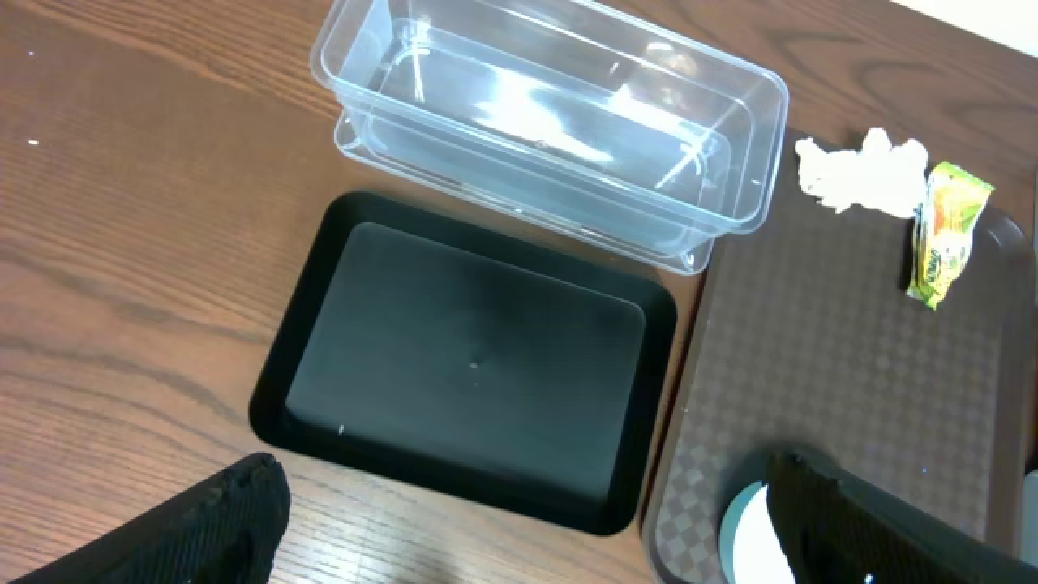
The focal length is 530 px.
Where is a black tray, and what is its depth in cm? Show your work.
Location: (466, 367)
Edges: (287, 309), (655, 413)
Apparent span = sqrt((655 - 287)^2 + (413 - 309)^2) = 382 px
Actual span: about 28.2 cm
Distance from the camera = focal length * actual span / apparent span = 530 * 28.2 / 382 = 39.1 cm
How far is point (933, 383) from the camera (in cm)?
45.0
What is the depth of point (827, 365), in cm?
44.1
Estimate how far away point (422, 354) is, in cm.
39.7
